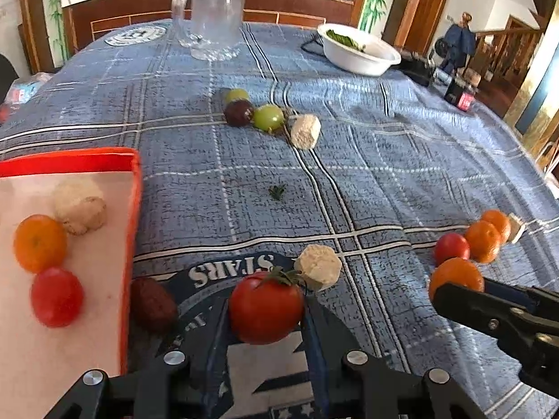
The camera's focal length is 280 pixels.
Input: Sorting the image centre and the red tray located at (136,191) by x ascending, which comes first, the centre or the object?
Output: the object
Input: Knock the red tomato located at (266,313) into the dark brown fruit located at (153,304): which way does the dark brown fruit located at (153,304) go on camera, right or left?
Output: left
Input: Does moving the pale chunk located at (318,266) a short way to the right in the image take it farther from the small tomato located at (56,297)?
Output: yes
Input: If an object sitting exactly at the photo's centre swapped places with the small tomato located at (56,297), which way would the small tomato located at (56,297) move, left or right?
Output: right
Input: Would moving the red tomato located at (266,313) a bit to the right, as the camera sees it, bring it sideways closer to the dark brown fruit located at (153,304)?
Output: no
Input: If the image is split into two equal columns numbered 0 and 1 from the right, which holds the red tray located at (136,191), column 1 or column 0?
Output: column 1
